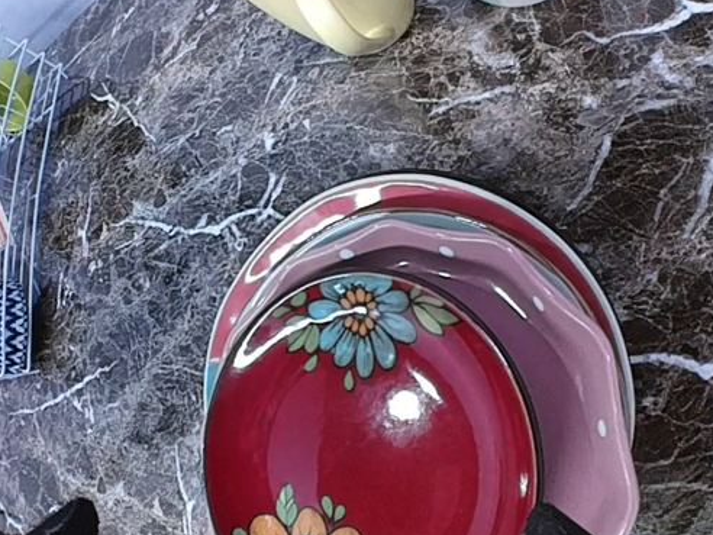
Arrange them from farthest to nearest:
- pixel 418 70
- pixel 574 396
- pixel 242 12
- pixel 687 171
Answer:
pixel 242 12 > pixel 418 70 > pixel 687 171 > pixel 574 396

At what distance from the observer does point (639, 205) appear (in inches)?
7.81

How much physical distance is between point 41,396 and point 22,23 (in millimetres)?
541

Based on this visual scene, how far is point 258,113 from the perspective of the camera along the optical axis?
12.79 inches

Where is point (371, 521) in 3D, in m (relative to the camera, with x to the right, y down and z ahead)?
(0.008, 0.099, 0.178)

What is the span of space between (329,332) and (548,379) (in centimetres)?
9.3

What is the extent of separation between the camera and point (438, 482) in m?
0.166

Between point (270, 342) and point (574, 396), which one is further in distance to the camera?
point (270, 342)

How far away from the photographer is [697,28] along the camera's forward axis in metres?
0.187

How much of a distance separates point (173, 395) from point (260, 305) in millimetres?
152

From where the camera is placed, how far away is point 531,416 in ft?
0.476

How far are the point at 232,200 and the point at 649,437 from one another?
281 millimetres

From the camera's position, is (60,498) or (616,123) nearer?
(616,123)

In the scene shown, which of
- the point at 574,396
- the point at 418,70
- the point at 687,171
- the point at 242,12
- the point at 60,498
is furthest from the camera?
the point at 60,498

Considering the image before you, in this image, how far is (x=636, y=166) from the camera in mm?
200

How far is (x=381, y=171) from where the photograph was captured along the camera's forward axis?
0.884 ft

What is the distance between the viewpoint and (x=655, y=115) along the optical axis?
0.198m

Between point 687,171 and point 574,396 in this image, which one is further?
point 687,171

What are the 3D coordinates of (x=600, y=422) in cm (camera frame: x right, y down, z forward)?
(7.8, 4.8, 13.9)

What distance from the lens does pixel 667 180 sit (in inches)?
7.59

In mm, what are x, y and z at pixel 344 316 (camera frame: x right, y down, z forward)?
(-5, 20, 204)

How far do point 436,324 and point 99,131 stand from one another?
422 mm

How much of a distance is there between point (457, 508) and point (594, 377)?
0.065 m
